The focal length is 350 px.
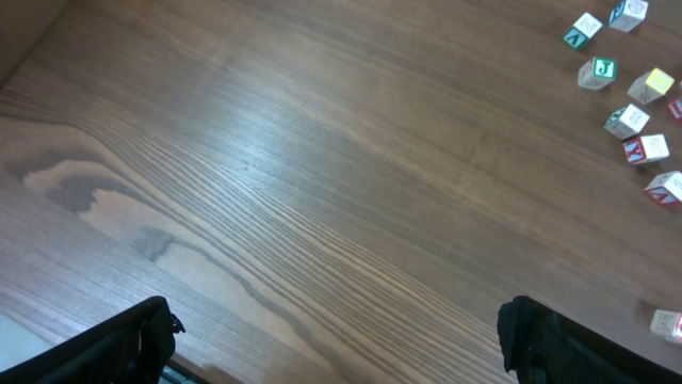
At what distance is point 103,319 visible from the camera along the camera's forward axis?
1.422ft

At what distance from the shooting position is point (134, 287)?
0.441 m

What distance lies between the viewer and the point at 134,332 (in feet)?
0.256

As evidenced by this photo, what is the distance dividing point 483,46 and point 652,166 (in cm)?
28.7

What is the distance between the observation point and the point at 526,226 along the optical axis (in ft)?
1.496

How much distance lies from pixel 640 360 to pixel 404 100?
46.2 cm

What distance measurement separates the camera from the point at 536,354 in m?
0.083

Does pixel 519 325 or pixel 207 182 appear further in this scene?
pixel 207 182

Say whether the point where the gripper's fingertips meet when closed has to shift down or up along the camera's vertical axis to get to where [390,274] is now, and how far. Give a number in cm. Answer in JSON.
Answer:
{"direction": "down", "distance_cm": 7.1}

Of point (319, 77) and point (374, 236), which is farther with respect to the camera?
point (319, 77)

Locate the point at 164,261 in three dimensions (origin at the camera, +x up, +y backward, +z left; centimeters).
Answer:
(-8.9, -44.7, 23.0)

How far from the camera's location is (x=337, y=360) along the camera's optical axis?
1.390ft

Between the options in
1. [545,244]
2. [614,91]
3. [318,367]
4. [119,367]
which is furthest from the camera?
[614,91]

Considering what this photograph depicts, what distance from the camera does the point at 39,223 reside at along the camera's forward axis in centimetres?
45.8

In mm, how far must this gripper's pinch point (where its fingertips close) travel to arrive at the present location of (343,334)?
363

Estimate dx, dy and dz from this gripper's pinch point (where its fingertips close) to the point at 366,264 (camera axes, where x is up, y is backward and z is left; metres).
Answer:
(-0.058, -0.351, -0.032)

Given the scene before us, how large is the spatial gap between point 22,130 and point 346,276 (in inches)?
19.61

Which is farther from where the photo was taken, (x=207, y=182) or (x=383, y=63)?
(x=383, y=63)

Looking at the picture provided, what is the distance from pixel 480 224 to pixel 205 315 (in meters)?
0.373

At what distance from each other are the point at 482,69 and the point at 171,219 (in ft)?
1.590

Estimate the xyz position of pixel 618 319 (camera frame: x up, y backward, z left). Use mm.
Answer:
(-159, -432, -350)

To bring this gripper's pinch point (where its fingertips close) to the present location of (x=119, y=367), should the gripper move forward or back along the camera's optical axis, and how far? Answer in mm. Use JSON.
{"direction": "back", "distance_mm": 20}

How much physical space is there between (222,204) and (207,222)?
0.030 metres

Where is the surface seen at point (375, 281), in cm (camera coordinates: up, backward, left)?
(-11.2, -44.2, -4.3)

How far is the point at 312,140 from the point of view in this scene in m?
0.480

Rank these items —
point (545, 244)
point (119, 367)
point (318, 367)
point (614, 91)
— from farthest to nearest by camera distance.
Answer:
1. point (614, 91)
2. point (545, 244)
3. point (318, 367)
4. point (119, 367)

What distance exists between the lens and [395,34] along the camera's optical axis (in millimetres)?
515
